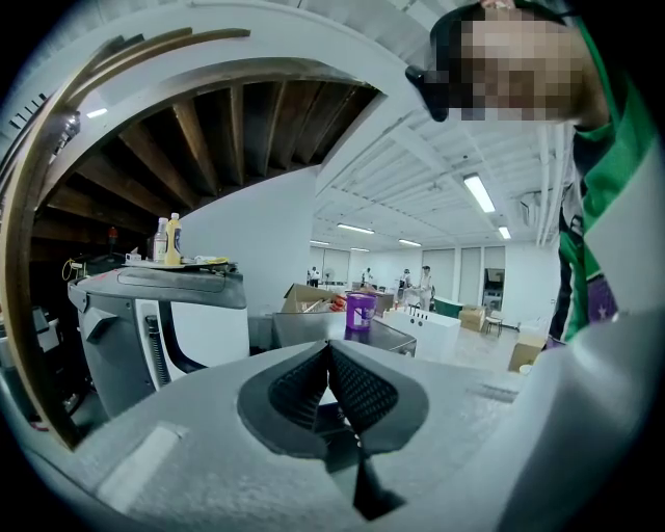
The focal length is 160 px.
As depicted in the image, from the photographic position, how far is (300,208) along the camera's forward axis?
1.863m

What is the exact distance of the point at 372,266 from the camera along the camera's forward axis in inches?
231.60

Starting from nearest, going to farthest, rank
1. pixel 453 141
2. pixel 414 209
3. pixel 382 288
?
1. pixel 453 141
2. pixel 414 209
3. pixel 382 288

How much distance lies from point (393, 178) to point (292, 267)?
6.721ft

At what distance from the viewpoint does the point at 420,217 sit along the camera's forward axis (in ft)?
11.452

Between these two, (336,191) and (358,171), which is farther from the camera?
(336,191)

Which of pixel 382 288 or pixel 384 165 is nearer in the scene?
pixel 384 165

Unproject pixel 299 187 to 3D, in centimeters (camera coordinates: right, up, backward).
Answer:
(-37.3, 94.6, -183.0)

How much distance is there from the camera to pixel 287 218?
5.867 ft

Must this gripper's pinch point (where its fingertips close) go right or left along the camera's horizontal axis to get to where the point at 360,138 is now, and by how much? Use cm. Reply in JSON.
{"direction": "right", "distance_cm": 28.1}

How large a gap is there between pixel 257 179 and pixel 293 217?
612 millimetres

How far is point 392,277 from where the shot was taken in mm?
5441

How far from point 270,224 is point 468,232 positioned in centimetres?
512.6

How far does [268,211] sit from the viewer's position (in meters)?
1.670

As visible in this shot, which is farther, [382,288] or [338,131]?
[382,288]

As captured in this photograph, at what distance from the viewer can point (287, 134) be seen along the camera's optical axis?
1107 millimetres

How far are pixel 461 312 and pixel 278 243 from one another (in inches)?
198.81

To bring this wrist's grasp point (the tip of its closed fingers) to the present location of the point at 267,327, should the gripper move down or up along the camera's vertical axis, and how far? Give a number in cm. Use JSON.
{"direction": "down", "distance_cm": 55.4}

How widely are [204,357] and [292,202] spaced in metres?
1.764

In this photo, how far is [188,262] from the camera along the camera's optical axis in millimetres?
544

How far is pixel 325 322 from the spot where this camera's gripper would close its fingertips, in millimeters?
773

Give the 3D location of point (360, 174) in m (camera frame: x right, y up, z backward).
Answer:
(0.471, 1.391, -2.231)

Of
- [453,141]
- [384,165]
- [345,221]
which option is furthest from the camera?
[345,221]

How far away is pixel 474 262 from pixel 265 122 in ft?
20.696

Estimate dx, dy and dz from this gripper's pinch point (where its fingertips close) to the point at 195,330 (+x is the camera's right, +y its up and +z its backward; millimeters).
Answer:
(-427, -159, -271)

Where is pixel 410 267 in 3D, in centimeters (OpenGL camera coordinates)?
(286.3, -15.2, -517.9)

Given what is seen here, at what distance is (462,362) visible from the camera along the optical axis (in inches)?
80.42
